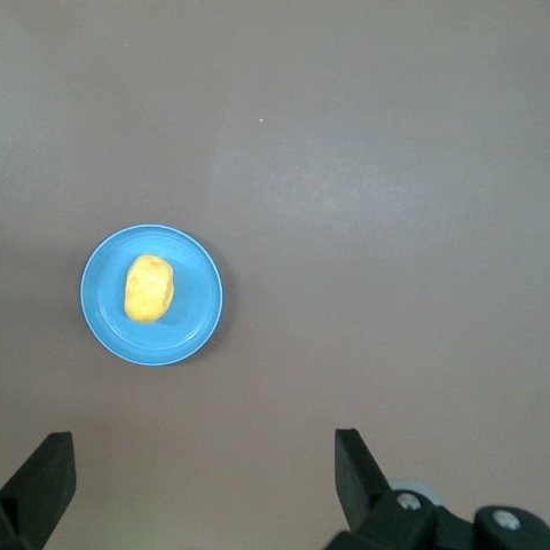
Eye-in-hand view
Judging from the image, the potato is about 9 cm long.
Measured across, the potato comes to 6 cm.
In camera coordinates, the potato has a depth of 58 cm.
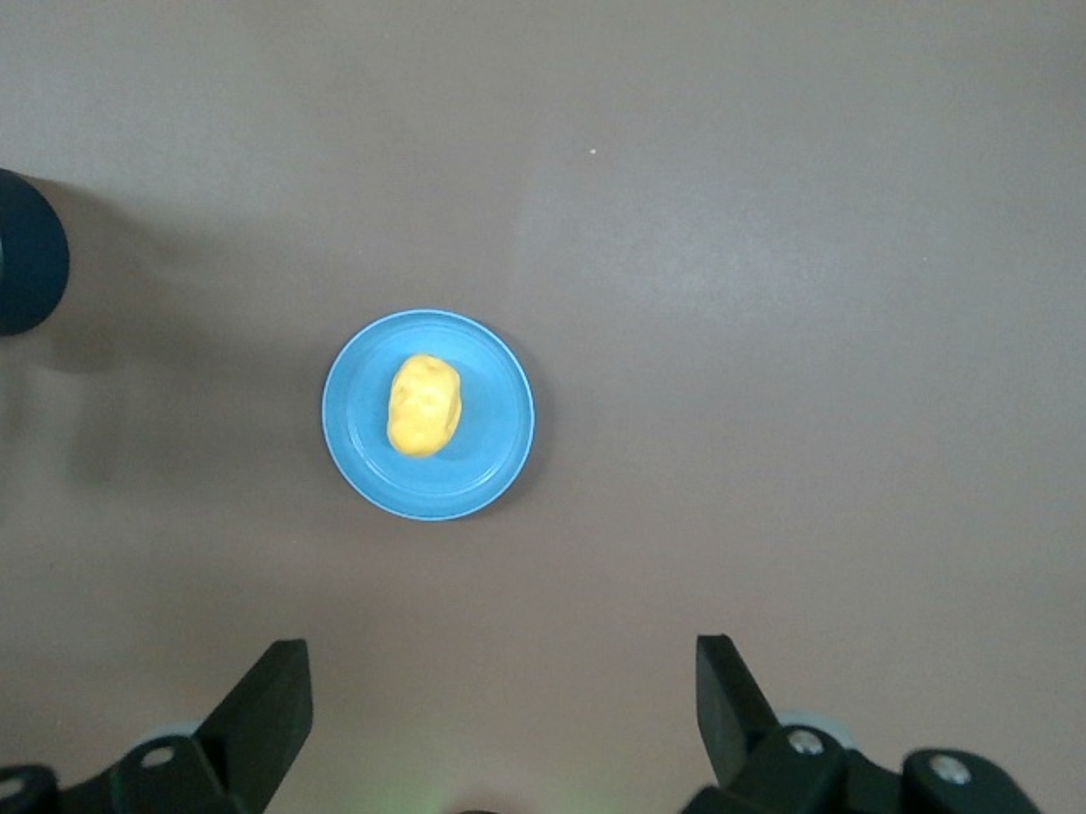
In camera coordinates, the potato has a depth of 57 cm.
